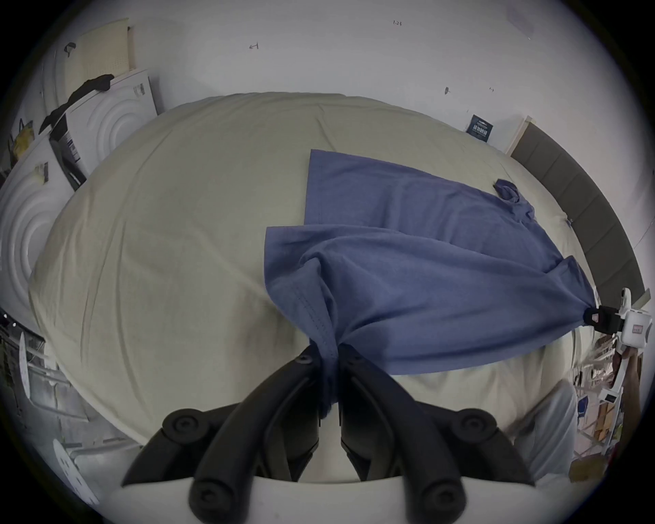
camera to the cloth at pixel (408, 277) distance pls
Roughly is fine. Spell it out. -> Eighteen centimetres.
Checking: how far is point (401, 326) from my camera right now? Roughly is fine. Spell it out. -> Sixteen centimetres.
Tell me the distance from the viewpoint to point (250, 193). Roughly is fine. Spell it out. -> Twenty-four centimetres.
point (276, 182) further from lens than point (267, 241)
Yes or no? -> Yes.
